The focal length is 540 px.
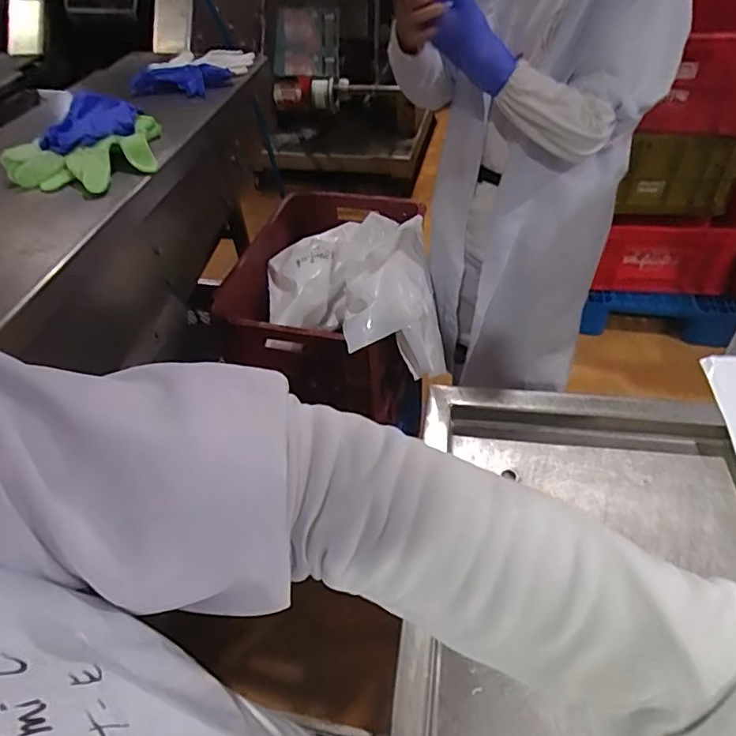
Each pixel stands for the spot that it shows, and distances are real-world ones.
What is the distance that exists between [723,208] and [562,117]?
120.4cm

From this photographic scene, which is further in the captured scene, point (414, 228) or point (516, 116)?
point (414, 228)

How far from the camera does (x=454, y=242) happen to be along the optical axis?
44.38 inches

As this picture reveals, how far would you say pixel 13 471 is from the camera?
0.201 meters

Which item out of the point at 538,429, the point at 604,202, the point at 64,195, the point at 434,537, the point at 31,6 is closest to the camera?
the point at 434,537

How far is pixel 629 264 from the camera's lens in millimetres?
1832

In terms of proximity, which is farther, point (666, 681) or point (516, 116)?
point (516, 116)

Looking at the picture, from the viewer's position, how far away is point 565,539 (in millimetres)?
232

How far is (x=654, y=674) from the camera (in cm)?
21.3

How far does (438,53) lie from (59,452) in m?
0.902

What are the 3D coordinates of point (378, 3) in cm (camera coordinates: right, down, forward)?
(4.3, -148.2, 220.9)

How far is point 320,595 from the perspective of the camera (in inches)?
46.73

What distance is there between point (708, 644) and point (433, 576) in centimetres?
10.9

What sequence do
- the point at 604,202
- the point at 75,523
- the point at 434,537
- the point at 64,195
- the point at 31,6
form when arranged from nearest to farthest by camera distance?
the point at 75,523
the point at 434,537
the point at 64,195
the point at 604,202
the point at 31,6

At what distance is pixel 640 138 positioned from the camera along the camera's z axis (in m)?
1.587

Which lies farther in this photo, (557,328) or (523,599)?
(557,328)

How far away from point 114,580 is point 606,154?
95.2 centimetres

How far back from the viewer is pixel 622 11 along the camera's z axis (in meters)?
0.776

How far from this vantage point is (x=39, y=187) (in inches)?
25.85

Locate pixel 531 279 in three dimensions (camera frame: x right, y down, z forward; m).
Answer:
(0.323, -0.176, 1.077)

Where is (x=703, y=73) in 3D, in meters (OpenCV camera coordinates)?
(0.893, -0.784, 1.447)

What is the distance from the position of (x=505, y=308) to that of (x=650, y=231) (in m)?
0.965

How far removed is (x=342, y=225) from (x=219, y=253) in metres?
0.401
